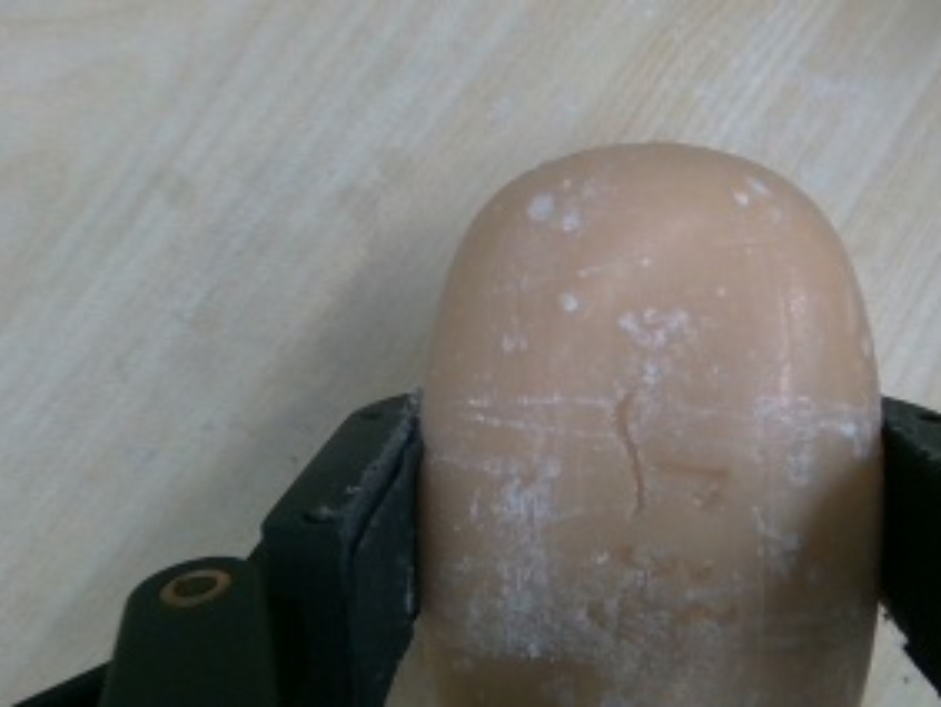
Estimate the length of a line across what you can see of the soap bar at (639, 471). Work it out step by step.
Real size ≈ 5.0 cm
Endpoints: (422, 471), (879, 471)
Apparent size = 879 - 422 = 457 px
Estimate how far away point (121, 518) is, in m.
0.121
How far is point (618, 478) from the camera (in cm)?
7.1
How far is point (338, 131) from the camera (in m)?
0.137
